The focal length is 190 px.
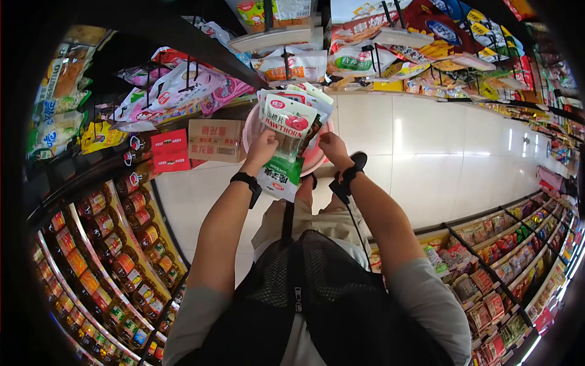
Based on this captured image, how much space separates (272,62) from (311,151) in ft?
1.289

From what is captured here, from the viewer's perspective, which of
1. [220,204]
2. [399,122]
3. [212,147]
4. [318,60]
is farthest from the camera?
[399,122]

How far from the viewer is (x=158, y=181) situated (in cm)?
129.7

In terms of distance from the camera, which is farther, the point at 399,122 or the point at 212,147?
the point at 399,122

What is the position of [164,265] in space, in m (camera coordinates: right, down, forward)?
(-1.271, 0.726, 1.193)

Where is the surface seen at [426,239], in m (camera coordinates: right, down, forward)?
(1.127, 0.524, 1.471)

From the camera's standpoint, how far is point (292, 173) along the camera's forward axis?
2.241ft

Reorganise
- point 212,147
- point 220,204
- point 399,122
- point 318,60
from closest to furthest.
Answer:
point 220,204
point 318,60
point 212,147
point 399,122

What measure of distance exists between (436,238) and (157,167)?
8.129 feet

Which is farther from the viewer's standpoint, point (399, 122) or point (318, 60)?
point (399, 122)

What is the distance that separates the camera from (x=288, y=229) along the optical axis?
56.9 centimetres

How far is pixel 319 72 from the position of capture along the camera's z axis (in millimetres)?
606

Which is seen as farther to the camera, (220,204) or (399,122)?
(399,122)

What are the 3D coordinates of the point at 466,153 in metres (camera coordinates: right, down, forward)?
(1.536, -0.302, 1.308)

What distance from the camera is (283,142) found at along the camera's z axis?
0.644 meters

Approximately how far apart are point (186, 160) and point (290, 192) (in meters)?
0.856

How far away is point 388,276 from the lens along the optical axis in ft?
0.867

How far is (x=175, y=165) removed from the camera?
1.050 meters

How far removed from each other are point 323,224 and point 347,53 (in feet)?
1.966

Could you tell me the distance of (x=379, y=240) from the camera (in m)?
0.349

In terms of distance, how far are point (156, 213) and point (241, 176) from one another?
1.443 metres

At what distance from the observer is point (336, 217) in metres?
0.687

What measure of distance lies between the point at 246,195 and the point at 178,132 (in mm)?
945
